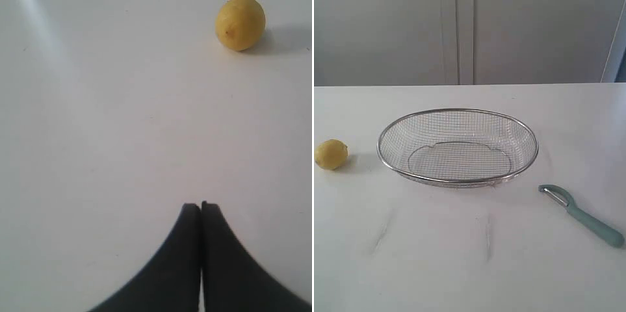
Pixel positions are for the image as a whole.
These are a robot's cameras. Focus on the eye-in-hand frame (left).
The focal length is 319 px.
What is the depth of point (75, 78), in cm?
38.3
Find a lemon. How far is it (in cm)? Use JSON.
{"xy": [240, 24], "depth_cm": 34.9}
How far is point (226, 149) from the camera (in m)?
0.29
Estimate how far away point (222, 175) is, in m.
0.27
